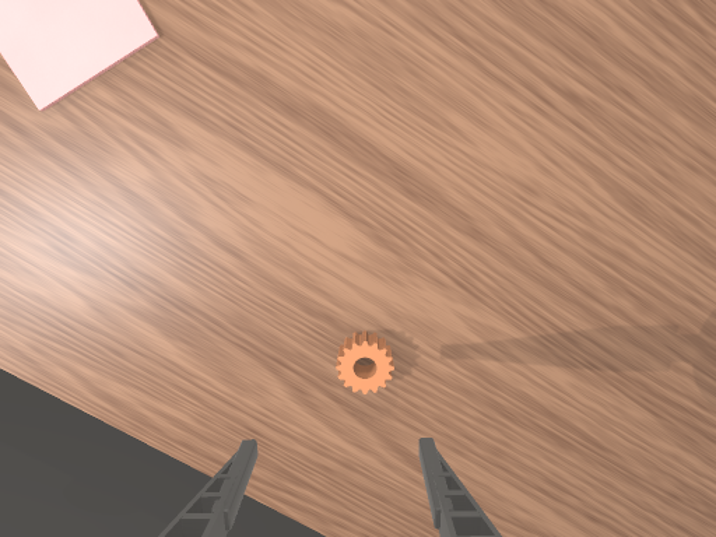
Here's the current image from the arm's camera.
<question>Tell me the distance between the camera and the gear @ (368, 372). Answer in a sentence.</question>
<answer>The depth is 23 centimetres.</answer>
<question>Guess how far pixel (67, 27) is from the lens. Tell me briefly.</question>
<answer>19 centimetres.</answer>
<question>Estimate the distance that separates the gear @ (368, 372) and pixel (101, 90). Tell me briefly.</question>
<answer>22 centimetres</answer>
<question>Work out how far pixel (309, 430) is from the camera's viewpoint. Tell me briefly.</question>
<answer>25 centimetres, roughly.</answer>
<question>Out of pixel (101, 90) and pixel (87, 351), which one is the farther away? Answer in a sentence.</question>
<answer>Pixel (87, 351) is deeper.</answer>
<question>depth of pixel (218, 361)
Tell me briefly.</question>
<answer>Close to 24 centimetres.</answer>
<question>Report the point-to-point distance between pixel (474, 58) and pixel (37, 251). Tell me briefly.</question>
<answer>Estimated: 28 centimetres.</answer>
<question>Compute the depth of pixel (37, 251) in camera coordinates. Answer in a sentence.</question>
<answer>Its depth is about 22 centimetres.</answer>
